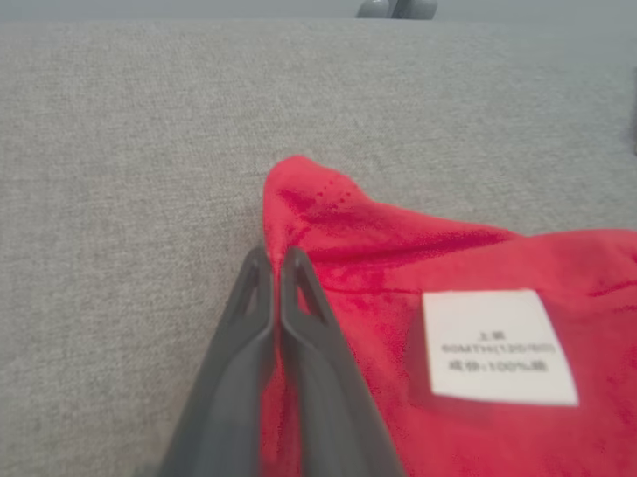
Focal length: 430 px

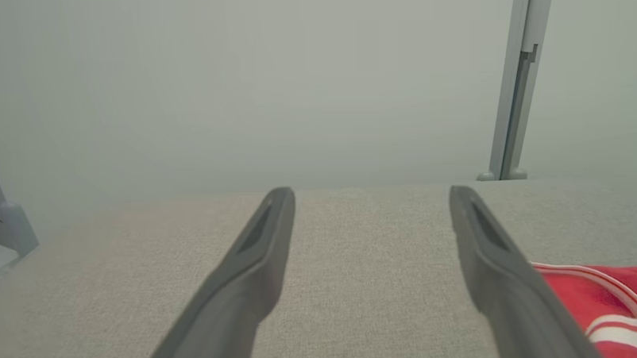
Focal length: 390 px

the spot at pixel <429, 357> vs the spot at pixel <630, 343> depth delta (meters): 0.072
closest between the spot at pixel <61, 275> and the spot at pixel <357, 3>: spot at pixel <61, 275>
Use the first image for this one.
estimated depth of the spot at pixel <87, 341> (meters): 0.106
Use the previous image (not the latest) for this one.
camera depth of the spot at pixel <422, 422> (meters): 0.106
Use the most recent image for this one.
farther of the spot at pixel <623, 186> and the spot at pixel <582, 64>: spot at pixel <582, 64>
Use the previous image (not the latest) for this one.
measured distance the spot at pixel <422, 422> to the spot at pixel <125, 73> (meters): 0.168
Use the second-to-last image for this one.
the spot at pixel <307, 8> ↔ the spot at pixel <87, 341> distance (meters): 0.460
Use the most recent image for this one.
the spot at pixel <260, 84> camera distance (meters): 0.672
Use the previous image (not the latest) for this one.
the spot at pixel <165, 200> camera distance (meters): 0.137
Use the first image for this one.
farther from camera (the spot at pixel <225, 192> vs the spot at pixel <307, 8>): spot at pixel <307, 8>
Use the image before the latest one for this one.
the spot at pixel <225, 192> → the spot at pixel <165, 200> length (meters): 0.020
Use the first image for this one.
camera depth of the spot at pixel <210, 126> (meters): 0.162
